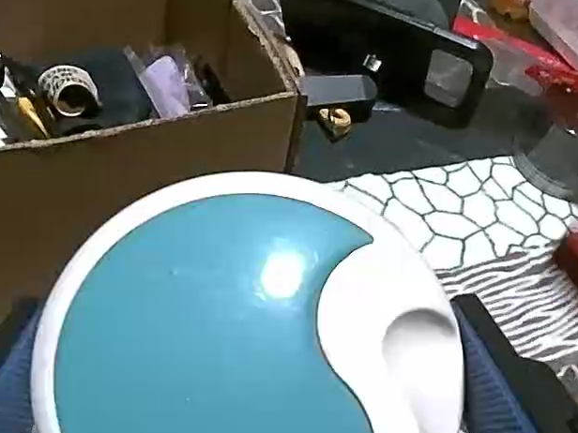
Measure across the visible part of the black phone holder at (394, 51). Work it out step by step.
Real size ≈ 19.0 cm
Opposite edges: (281, 9), (483, 93)
Size in pixels = √((483 - 281)² + (93 - 9)²) = 219 px
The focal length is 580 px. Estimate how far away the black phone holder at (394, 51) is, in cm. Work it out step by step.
Depth = focal length × real size / size in pixels = 580 × 19.0 / 219 = 50.3 cm
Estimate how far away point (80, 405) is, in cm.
8.9
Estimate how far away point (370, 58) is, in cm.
47.1
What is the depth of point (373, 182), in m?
0.417
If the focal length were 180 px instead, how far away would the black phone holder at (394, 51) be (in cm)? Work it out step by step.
Depth = focal length × real size / size in pixels = 180 × 19.0 / 219 = 15.6 cm
